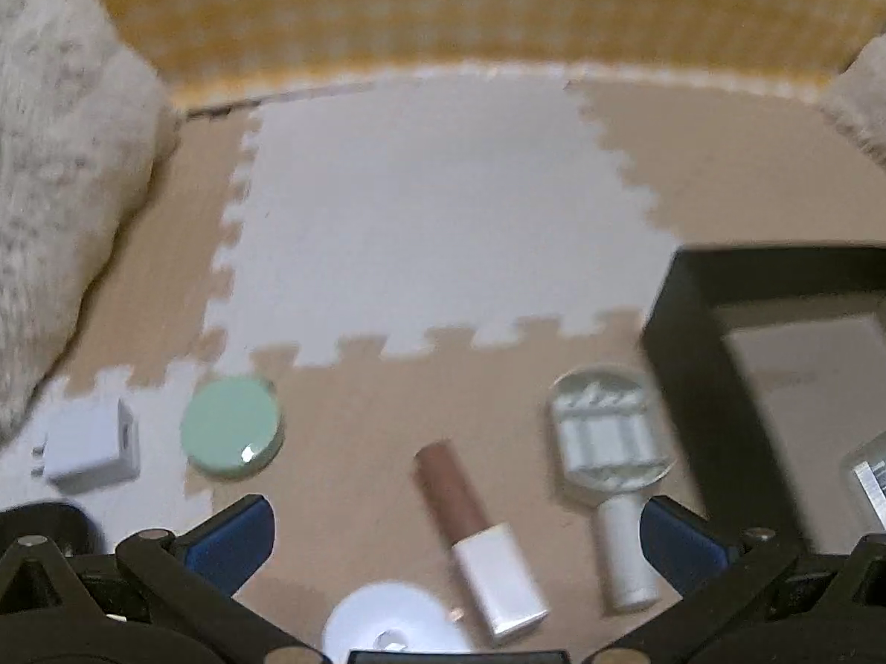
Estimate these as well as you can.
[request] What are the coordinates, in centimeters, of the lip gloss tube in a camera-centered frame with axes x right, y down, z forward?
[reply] (1.2, 6.9, 19.6)
